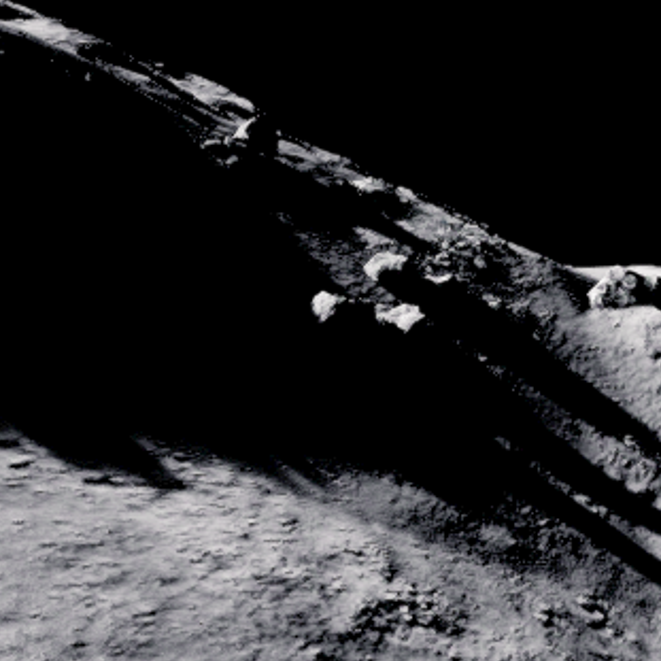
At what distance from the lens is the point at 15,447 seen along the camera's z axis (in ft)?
53.4

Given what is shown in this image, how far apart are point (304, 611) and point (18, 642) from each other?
22.2 ft

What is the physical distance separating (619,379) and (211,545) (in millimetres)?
32183

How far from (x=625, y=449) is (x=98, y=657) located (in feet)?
105

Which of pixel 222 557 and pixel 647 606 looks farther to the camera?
pixel 647 606

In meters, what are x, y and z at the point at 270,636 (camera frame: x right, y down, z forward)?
(-1.31, 6.50, 13.95)

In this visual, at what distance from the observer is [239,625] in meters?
13.8

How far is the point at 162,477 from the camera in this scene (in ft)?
60.4

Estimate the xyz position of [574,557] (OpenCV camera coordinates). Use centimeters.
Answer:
(945, 912, 2767)

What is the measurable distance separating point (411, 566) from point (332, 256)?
24.8 metres

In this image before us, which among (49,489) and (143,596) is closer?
(143,596)

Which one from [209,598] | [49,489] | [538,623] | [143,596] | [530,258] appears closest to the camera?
[143,596]

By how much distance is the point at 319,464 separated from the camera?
2449 cm

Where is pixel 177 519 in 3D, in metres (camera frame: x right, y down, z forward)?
(-3.94, 4.85, 16.66)

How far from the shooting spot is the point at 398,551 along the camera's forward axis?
839 inches

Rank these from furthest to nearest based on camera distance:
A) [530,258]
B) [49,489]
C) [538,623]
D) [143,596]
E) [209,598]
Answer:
[530,258], [538,623], [49,489], [209,598], [143,596]

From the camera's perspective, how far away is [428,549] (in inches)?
894

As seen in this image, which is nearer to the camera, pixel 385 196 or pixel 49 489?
pixel 49 489

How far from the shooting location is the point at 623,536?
30920 mm

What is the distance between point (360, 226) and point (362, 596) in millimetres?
34717

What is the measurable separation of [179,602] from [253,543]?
383 cm

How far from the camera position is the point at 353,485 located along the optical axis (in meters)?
24.3

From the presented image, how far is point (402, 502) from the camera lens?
25093mm
